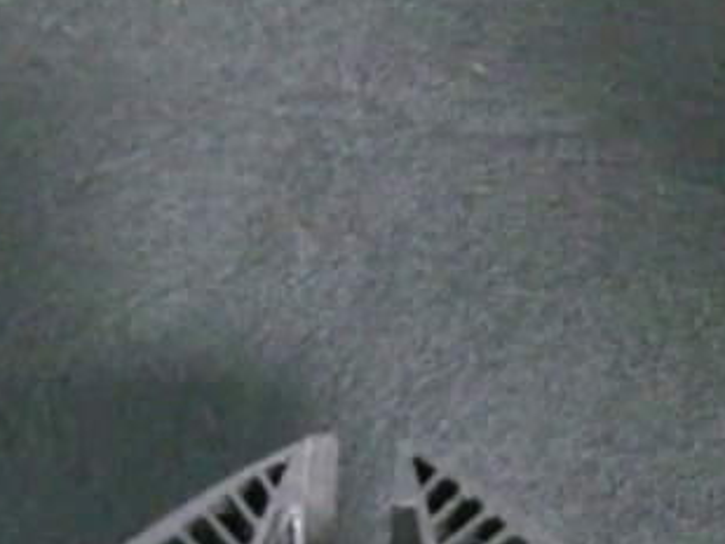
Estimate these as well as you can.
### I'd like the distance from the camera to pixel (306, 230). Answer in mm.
Its depth is about 182 mm.

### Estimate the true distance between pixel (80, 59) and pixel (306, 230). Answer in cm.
About 5.6 cm apart.

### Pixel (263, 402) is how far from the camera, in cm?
The depth is 17.0 cm.

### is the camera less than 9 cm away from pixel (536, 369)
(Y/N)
N

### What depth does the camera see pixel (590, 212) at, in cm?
It's about 17.8 cm away.

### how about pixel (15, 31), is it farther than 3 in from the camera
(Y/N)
Y

